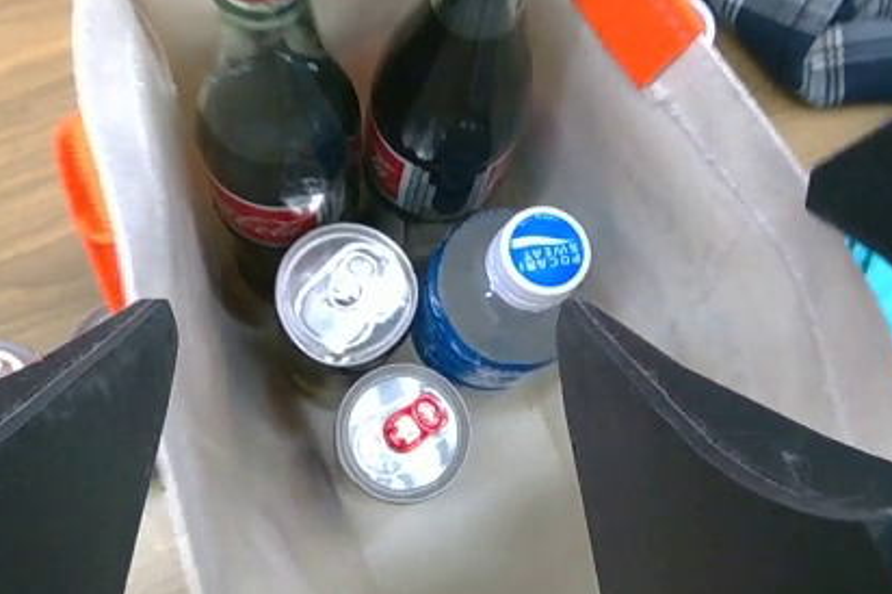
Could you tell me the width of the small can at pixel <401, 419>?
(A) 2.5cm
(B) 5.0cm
(B)
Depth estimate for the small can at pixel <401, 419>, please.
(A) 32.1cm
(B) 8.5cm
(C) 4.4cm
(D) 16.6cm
(A)
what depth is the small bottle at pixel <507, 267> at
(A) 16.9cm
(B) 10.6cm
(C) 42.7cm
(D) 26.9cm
(D)
